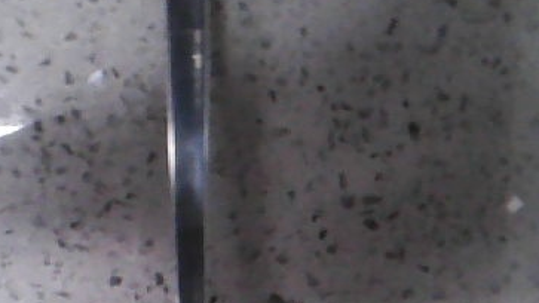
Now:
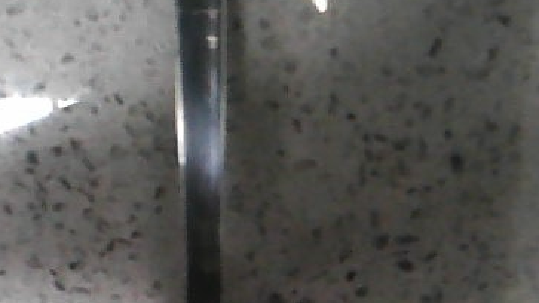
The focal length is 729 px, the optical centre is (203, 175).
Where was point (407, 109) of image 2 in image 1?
[369, 81]
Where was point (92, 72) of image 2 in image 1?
[92, 48]
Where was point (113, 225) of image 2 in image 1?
[110, 187]
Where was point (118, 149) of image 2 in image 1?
[114, 118]
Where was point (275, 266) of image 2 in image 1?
[255, 225]
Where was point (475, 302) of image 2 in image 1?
[434, 258]
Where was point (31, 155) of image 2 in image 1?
[38, 123]
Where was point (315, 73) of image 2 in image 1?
[288, 49]
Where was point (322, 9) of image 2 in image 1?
out of view
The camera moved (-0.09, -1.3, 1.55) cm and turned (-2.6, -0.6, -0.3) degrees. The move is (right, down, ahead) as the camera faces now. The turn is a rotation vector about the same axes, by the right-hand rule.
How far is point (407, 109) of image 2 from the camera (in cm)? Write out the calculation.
Same point in image 1: (369, 81)
Lens distortion: small
With the camera's turn undone = (369, 81) rotated by (2.6, 0.6, 0.3) degrees = (379, 48)
Parallax in y = 48 − 109 = -61 px
Pixels from centre = 48 − 175 = -127 px
Depth = (focal length × move down − pixels from centre × move ahead) / parallax = (729 × (-1.3) − (-127) × 1.55) / (-61) = (-947.7 − (-196.85)) / (-61) = -750.85 / (-61) = 12.3 cm
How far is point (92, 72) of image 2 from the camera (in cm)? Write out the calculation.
Same point in image 1: (92, 48)
Lens distortion: small
With the camera's turn undone = (92, 48) rotated by (2.6, 0.6, 0.3) degrees = (100, 13)
Parallax in y = 13 − 72 = -59 px
Pixels from centre = 13 − 175 = -162 px
Depth = (focal length × move down − pixels from centre × move ahead) / parallax = (729 × (-1.3) − (-162) × 1.55) / (-59) = (-947.7 − (-251.1)) / (-59) = -696.6 / (-59) = 11.8 cm
